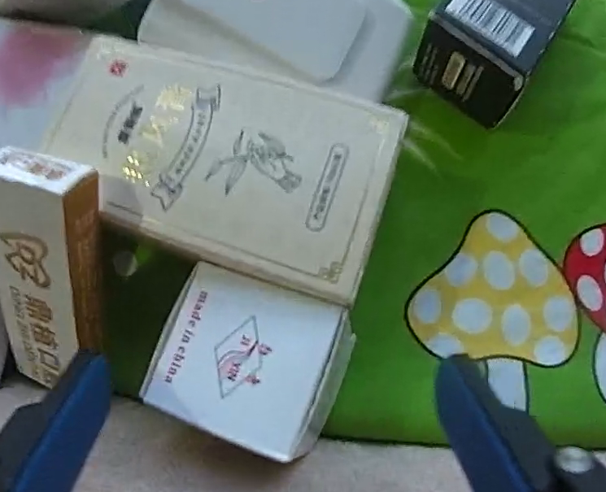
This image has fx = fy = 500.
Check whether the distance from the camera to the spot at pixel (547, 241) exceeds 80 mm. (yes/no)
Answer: yes
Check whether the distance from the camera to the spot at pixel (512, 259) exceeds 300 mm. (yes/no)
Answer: no
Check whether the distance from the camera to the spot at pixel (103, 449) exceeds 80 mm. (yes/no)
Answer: yes
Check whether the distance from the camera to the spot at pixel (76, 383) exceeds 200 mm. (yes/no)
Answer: no
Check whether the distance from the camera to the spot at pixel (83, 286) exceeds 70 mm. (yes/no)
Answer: yes
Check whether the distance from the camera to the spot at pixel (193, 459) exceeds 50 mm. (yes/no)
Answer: yes
